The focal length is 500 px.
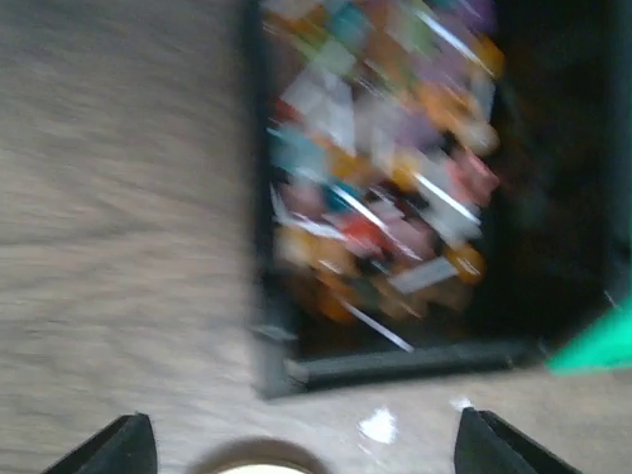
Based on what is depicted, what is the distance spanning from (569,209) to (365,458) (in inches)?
5.62

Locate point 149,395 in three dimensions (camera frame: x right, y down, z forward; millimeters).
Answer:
(-73, 70, 213)

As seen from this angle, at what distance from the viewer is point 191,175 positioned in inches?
8.26

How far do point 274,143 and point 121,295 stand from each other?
11.4 cm

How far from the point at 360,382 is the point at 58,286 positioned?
13.1 cm

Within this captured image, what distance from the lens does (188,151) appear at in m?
0.209

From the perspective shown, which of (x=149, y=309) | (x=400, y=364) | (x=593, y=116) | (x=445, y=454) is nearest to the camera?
(x=593, y=116)

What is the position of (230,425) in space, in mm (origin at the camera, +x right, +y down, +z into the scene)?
(-39, 85, 219)

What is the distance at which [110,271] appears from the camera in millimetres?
207

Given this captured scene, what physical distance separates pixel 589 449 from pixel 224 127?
239mm

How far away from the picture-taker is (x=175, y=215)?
0.688 feet

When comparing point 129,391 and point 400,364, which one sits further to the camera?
point 129,391

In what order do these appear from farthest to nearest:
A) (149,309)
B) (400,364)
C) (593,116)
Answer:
(149,309)
(400,364)
(593,116)

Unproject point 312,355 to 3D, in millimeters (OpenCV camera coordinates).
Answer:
(-1, 43, 178)

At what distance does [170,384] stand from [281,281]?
106 millimetres

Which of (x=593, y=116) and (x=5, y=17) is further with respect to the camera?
(x=5, y=17)

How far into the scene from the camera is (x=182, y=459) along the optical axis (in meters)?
0.217

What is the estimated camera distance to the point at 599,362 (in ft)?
0.660

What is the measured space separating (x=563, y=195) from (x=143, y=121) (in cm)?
16.5

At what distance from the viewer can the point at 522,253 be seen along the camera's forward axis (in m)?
0.201

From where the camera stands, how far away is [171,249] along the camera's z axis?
210 millimetres

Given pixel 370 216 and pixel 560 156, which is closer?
pixel 560 156

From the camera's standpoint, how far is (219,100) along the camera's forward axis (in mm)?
210
